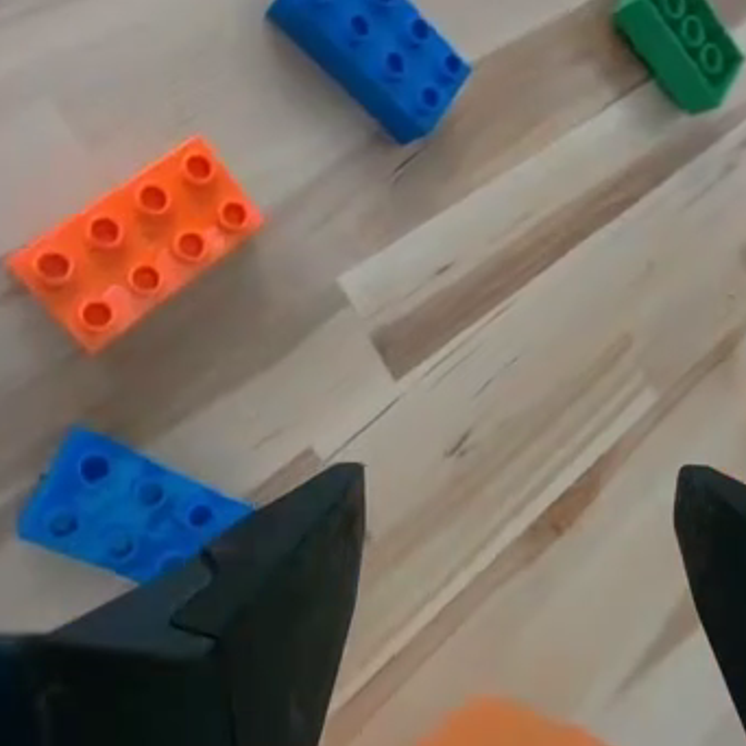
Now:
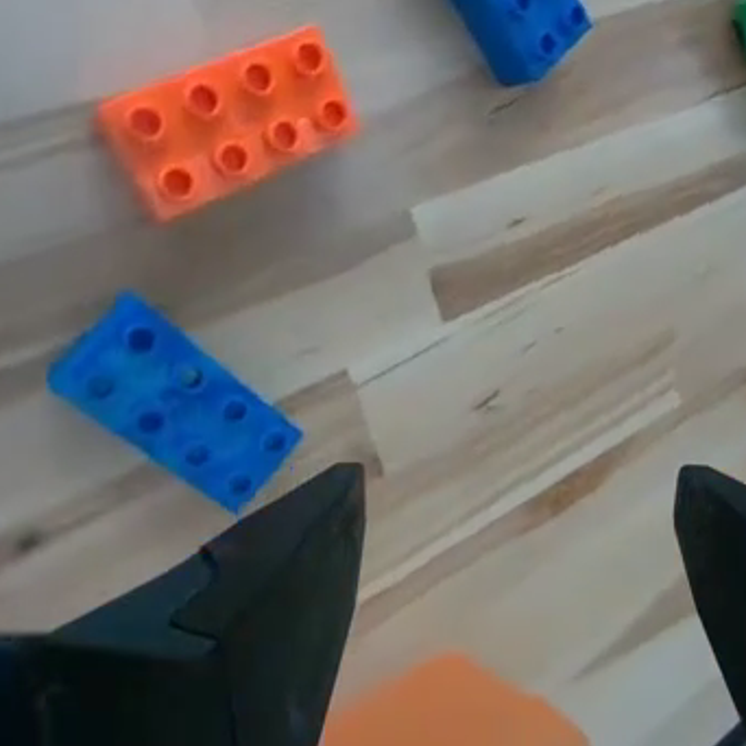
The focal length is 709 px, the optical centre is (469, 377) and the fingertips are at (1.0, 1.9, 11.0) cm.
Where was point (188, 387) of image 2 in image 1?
[151, 504]
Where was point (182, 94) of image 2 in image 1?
[83, 232]
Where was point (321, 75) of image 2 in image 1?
[214, 181]
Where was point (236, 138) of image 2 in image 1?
[144, 259]
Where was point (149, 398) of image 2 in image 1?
[115, 522]
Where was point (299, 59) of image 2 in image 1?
[190, 172]
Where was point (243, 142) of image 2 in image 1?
[152, 262]
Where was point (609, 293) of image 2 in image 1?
[556, 312]
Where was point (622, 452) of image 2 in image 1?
[610, 461]
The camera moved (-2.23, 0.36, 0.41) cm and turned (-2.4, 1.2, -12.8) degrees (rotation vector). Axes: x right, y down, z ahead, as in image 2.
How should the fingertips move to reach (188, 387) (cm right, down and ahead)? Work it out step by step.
In image 1: (151, 504)
Lens distortion: small
With the camera's turn undone = (151, 504) rotated by (2.4, -1.2, 12.8) degrees = (117, 399)
Shift in x = 117 - 188 = -71 px
Pixels from centre = 117 - 469 = -352 px
Depth = (focal length · move right - pixels from centre · move ahead) / shift = (709 · (-2.23) - (-352) · 0.41) / (-71) = (-1581.07 - (-144.32)) / (-71) = -1436.75 / (-71) = 20.2 cm
Right of the camera = (x - centre x) · depth / focal length = (188 - 469) · 20.2 / 709 = -8.0 cm
Down from the camera = (y - centre y) · depth / focal length = (387 - 377) · 20.2 / 709 = 0.3 cm
From the fingertips = (right, down, depth) - fingertips = (-8.0, 0.3, 20.2) - (1.0, 1.9, 11.0) = (-9.0, -1.6, 9.2) cm
Would the fingertips close on that exact spot? no
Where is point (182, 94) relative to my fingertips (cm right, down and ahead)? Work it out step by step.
In image 1: (83, 232)
Lens distortion: small
With the camera's turn undone = (83, 232) rotated by (2.4, -1.2, 12.8) degrees = (105, 113)
Shift in x = 105 - 182 = -77 px
Pixels from centre = 105 - 469 = -364 px
Depth = (focal length · move right - pixels from centre · move ahead) / shift = (709 · (-2.23) - (-364) · 0.41) / (-77) = (-1581.07 - (-149.24)) / (-77) = -1431.83 / (-77) = 18.6 cm
Right of the camera = (x - centre x) · depth / focal length = (182 - 469) · 18.6 / 709 = -7.5 cm
Down from the camera = (y - centre y) · depth / focal length = (94 - 377) · 18.6 / 709 = -7.4 cm
From the fingertips = (right, down, depth) - fingertips = (-7.5, -7.4, 18.6) - (1.0, 1.9, 11.0) = (-8.5, -9.3, 7.6) cm
Would the fingertips close on that exact spot? no
